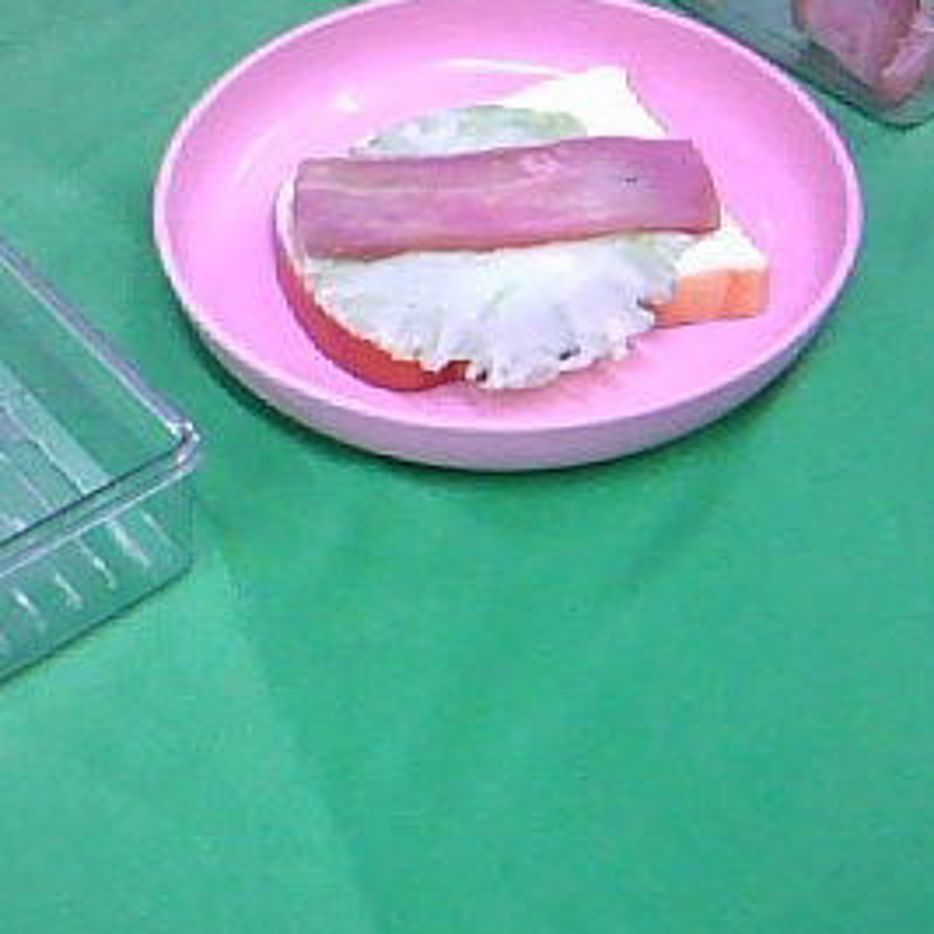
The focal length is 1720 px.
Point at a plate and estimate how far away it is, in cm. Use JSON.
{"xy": [369, 64], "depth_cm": 57.9}
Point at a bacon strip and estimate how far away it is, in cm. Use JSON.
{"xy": [571, 187], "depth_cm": 51.4}
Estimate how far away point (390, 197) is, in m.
0.517
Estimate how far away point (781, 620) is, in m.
0.450
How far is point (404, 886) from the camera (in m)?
0.402
